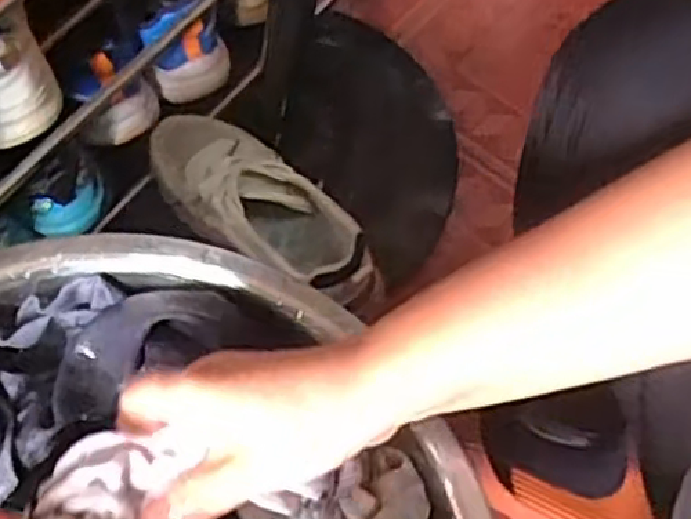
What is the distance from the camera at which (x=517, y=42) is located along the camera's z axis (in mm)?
1010

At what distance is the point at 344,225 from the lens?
2.505 feet

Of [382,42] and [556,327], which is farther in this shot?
[382,42]

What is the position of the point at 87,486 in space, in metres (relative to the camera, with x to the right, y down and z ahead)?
(-0.105, 0.092, 0.366)

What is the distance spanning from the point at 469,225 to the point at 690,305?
52.6cm

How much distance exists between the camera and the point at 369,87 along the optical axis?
3.351 feet

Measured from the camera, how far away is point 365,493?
45.2cm

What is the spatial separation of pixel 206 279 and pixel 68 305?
7.8 cm

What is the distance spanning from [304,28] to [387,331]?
2.226 ft

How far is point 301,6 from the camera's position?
96.1 centimetres

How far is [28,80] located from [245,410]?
0.381 meters

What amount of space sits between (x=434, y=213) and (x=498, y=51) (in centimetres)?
19.3

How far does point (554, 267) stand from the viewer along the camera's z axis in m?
0.351

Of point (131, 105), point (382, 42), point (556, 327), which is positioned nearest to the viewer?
point (556, 327)

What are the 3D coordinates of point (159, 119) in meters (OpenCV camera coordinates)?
(-0.177, -0.133, 0.844)

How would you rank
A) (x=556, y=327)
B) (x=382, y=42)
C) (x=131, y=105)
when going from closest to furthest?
(x=556, y=327)
(x=131, y=105)
(x=382, y=42)

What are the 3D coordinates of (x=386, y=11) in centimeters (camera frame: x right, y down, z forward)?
(4.6, -28.5, 103.6)

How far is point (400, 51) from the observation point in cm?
101.0

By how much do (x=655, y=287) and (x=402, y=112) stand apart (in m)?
0.709

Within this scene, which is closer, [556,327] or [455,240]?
[556,327]

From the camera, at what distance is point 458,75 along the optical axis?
0.988 meters

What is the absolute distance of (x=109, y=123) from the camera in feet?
2.635
